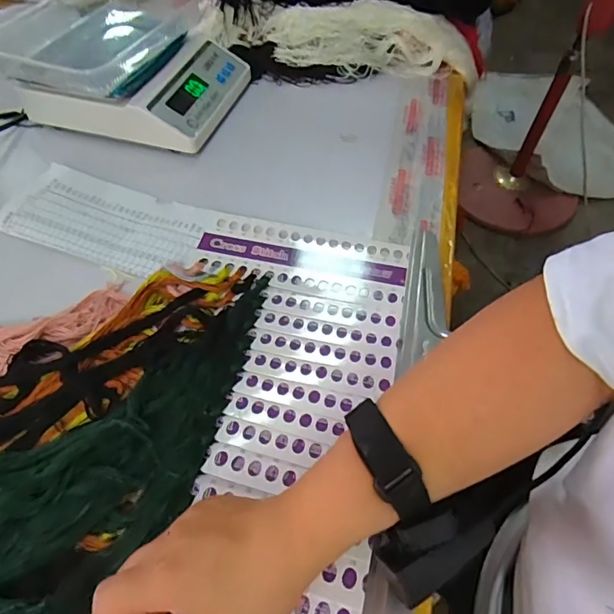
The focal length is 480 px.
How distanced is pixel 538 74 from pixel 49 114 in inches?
87.79

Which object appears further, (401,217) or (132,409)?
(401,217)

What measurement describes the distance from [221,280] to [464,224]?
1114 millimetres

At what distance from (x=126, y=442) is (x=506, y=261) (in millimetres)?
1253

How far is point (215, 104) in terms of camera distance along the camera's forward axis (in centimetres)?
62.4

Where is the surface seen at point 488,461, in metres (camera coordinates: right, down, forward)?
(0.110, 0.093, 0.291)

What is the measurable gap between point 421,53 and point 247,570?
2.339 ft

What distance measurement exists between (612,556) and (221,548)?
0.712 feet

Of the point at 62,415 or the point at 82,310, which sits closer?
the point at 62,415

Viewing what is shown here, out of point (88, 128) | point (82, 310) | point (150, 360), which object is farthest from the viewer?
point (88, 128)

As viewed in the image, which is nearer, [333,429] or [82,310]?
[333,429]

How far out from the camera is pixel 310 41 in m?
0.686

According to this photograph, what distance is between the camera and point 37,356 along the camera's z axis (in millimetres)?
402

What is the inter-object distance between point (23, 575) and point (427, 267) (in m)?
0.406

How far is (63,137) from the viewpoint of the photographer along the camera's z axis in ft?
2.024

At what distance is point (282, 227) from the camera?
505 mm

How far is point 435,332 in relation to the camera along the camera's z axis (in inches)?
17.08

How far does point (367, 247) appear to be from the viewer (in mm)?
496

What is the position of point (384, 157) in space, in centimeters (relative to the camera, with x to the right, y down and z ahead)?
(10.5, -20.2, 63.4)

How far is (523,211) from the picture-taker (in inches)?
57.51

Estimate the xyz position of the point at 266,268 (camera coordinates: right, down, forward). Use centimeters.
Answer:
(-4.0, -3.9, 47.4)

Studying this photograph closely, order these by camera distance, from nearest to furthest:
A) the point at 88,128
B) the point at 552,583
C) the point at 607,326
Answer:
the point at 607,326 < the point at 552,583 < the point at 88,128

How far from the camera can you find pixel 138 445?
0.348 metres
